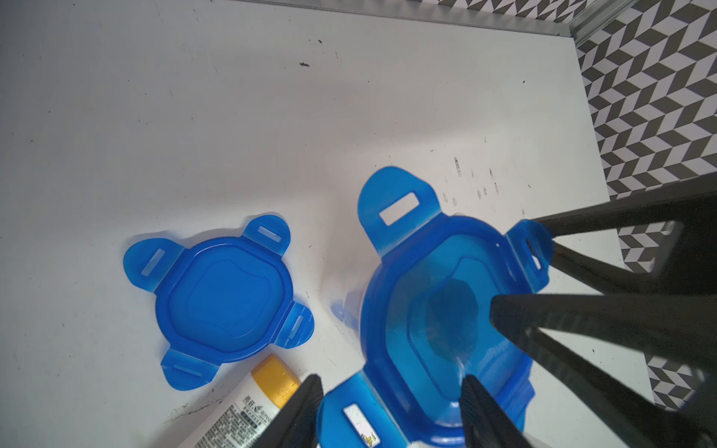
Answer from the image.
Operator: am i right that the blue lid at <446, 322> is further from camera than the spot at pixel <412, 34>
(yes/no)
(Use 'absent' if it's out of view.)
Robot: No
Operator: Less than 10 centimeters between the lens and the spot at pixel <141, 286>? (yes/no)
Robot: No
